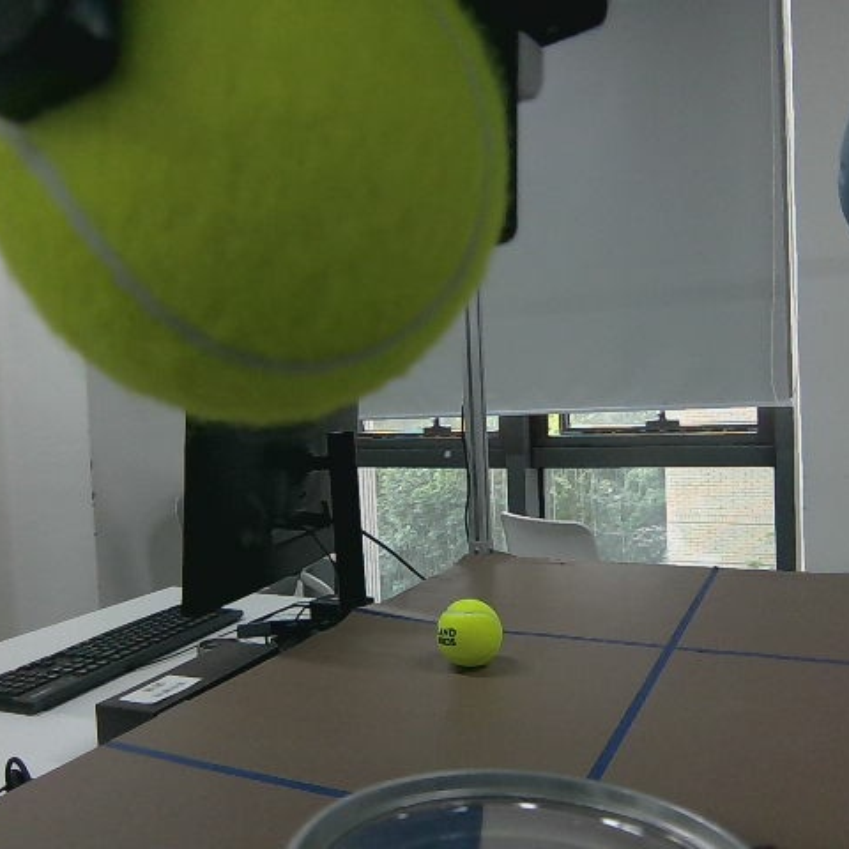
Quick check: width of the ball located at x=471, y=632?

I'd put it at 6.6 cm.

how far the ball located at x=471, y=632 from the monitor located at x=271, y=494

About 40.8 cm.

What's the depth of the monitor located at x=271, y=494 in this frame?

I'd estimate 111.9 cm.

